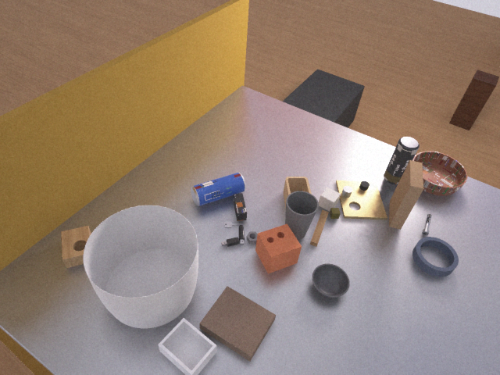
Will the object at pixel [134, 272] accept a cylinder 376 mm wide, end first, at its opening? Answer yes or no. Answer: no
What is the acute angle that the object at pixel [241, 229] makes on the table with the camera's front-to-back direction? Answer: roughly 7 degrees
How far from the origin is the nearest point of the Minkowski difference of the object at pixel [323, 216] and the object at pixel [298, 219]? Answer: roughly 16 mm
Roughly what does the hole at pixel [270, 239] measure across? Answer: roughly 15 mm
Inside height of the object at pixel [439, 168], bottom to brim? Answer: roughly 34 mm
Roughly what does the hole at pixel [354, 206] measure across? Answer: roughly 31 mm
